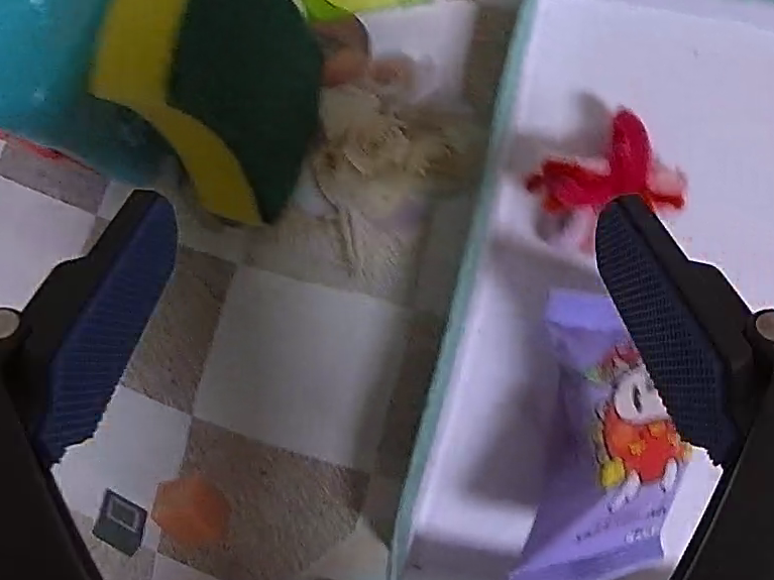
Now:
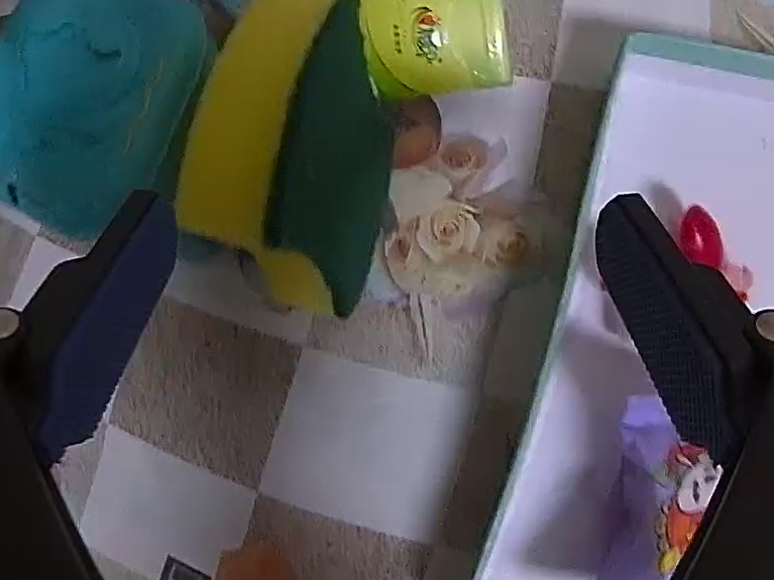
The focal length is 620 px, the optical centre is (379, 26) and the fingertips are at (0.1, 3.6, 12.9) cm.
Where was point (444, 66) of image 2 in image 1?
out of view
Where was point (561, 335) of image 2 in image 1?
[487, 242]
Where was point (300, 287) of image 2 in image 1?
[230, 199]
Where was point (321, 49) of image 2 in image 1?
out of view
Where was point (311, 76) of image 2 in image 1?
out of view
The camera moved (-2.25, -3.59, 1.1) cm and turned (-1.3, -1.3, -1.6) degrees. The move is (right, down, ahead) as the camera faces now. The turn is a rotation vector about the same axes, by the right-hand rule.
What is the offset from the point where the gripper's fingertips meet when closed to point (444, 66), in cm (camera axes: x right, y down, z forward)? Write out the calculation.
Same point in image 1: out of view, so can't triangulate
Depth ≈ 22.4 cm
Right of the camera = (x - centre x) · depth / focal length = (444 - 379) · 22.4 / 620 = 2.3 cm
Down from the camera = (y - centre y) · depth / focal length = (66 - 26) · 22.4 / 620 = 1.4 cm
Offset = (right, down, depth) - fingertips = (2.3, 1.4, 22.4) - (0.1, 3.6, 12.9) = (2.2, -2.2, 9.5) cm
Between the fingers? no
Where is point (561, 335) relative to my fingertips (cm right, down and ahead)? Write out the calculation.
Same point in image 1: (487, 242)
Lens distortion: too large to triangulate
Depth ≈ 18.9 cm
Right of the camera ≈ 6.3 cm
Down from the camera ≈ 10.7 cm
Offset = (right, down, depth) - fingertips = (6.3, 10.7, 18.9) - (0.1, 3.6, 12.9) = (6.2, 7.1, 6.0) cm
Between the fingers? no
